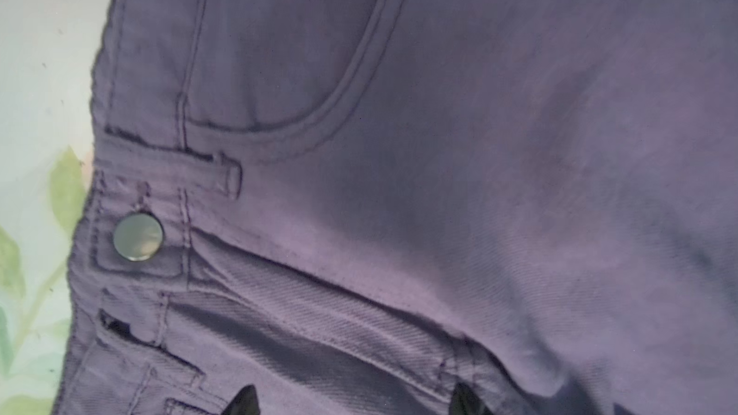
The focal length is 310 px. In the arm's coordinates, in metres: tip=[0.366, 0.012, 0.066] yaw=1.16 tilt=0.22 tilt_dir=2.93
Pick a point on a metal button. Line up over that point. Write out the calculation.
Metal button: at (138, 235)
Going straight down, the gripper lands at: (355, 308)
Gap right in the image ≈ -0.096 m
Gap up in the image ≈ 0.031 m
Image right, in the arm's axes = (cos(yaw), sin(yaw)) = (cos(1.16), sin(1.16)) = (0.399, 0.917)
Image up, in the arm's axes = (-sin(yaw), cos(yaw)) = (-0.917, 0.399)
Move = gap right × image right + gap up × image up = -0.096 × (0.399, 0.917) + 0.031 × (-0.917, 0.399) = (-0.067, -0.076) m
Goal = tip + move = (0.366, 0.012) + (-0.067, -0.076) = (0.299, -0.064) m
Distance to move = √((-0.067)² + (-0.076)²) = 0.101 m
Lined up before the move (within 0.02 m)? 0.101 ≥ 0.02, so no
